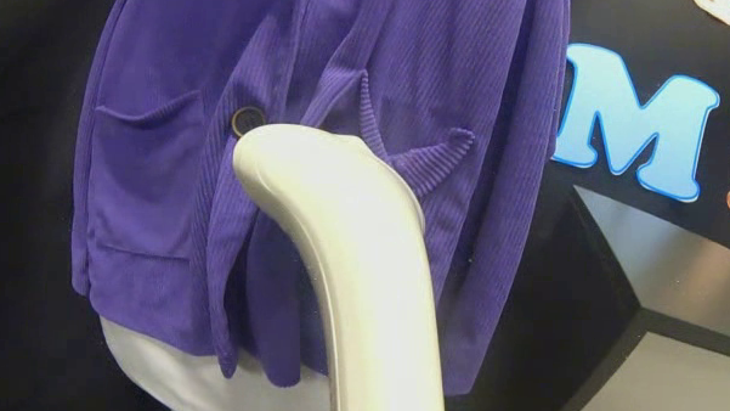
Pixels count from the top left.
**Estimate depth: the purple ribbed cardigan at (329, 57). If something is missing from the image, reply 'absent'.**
around 215mm

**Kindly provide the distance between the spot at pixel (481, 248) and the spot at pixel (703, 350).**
around 177mm

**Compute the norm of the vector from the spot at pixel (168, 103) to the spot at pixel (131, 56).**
around 72mm

